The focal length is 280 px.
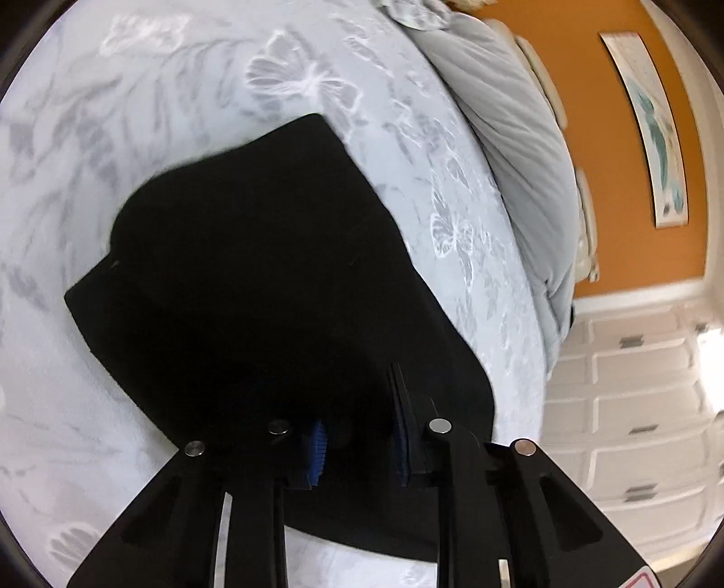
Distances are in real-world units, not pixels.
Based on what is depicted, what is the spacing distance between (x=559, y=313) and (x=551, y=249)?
471mm

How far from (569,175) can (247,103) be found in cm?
89.0

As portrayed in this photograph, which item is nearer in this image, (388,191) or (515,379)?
(388,191)

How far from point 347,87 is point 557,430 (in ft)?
6.89

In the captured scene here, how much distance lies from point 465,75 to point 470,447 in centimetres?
78.0

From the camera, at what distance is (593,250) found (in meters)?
1.50

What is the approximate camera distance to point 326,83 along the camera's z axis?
19.1cm

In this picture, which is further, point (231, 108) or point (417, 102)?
point (417, 102)

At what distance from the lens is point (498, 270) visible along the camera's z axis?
20.64 inches

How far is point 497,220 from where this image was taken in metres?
0.61

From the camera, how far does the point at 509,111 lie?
53.1 cm

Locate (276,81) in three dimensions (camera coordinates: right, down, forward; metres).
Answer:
(-0.063, -0.162, 0.148)

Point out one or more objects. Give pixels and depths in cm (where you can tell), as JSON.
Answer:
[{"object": "pale bedspread", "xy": [136, 136]}, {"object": "rumpled grey duvet", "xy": [512, 136], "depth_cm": 57.7}, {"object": "orange wall", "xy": [602, 158]}]

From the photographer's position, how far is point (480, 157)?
0.63 meters

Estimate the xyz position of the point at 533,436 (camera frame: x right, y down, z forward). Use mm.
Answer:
(615, 480, 800)

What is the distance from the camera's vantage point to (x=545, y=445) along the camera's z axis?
141.4 centimetres

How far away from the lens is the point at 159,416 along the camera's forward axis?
0.08m

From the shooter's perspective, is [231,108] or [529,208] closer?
[231,108]
